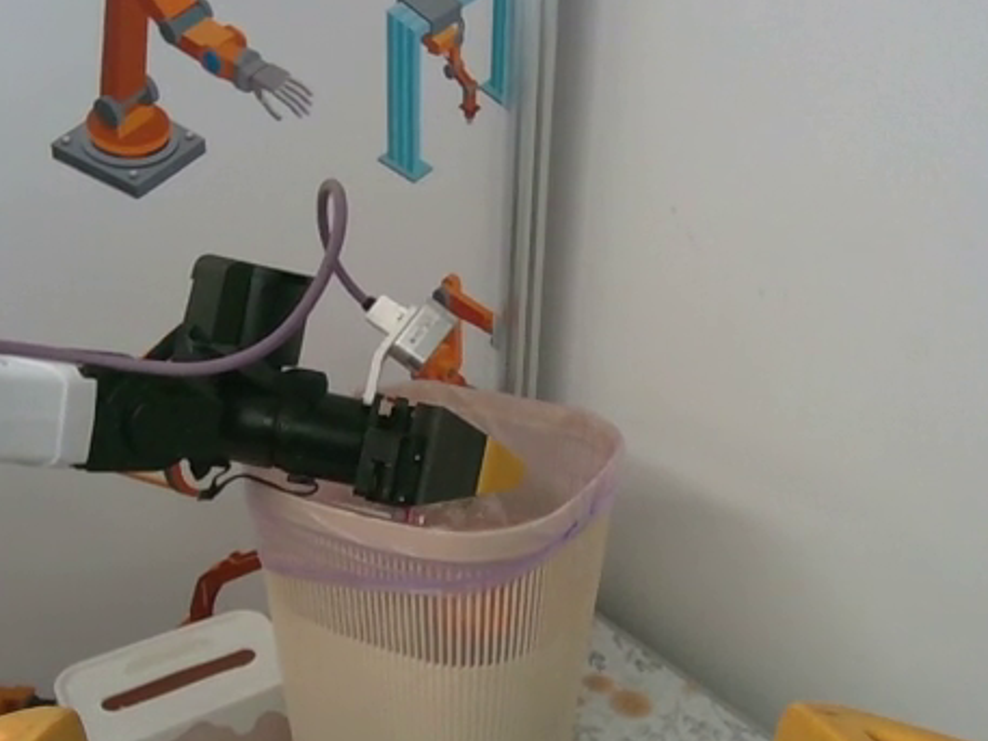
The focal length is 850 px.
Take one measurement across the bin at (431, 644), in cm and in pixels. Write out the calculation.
Real size ~ 23.4 cm
Opposite edges: (269, 598), (587, 651)
Size in the image = sqrt((587 - 269)**2 + (651 - 598)**2) = 322 px
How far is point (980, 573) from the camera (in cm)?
63.5
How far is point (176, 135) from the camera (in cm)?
72.3
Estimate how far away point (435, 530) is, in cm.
50.2
